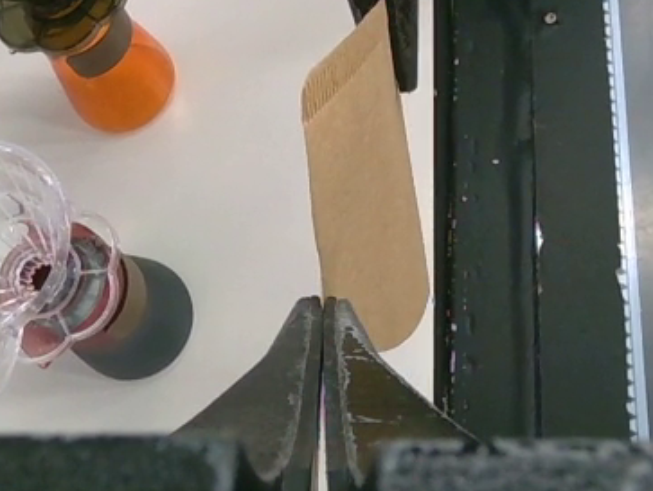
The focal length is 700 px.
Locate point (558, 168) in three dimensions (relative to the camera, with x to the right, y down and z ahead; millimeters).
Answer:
(172, -57, 518)

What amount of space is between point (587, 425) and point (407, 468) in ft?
1.560

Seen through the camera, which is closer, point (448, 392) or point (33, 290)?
point (33, 290)

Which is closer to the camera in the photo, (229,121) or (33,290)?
(33,290)

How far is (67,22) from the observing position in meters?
0.449

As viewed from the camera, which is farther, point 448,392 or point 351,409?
point 448,392

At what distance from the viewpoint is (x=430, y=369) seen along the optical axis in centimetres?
49.2

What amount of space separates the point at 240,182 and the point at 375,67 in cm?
39.9

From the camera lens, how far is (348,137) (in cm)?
14.6

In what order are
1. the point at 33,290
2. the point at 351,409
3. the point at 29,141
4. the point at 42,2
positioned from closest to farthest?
the point at 351,409 → the point at 33,290 → the point at 42,2 → the point at 29,141

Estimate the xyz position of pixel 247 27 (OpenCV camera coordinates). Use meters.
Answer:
(-0.067, -0.184, 0.589)

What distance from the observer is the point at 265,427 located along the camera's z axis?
83 millimetres

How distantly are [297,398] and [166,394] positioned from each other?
1.441 ft

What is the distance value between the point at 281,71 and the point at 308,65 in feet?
0.074

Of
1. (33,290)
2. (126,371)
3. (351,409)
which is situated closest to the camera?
(351,409)

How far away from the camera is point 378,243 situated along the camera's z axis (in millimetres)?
168

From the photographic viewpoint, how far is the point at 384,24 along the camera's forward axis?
0.542 ft

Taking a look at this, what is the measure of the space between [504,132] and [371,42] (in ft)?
1.306

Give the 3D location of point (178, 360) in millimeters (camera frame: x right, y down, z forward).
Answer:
(-107, 84, 514)

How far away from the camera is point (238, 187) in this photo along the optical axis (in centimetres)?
54.8

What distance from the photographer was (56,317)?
394mm

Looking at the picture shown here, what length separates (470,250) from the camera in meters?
0.509

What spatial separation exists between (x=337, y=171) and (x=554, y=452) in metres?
0.112
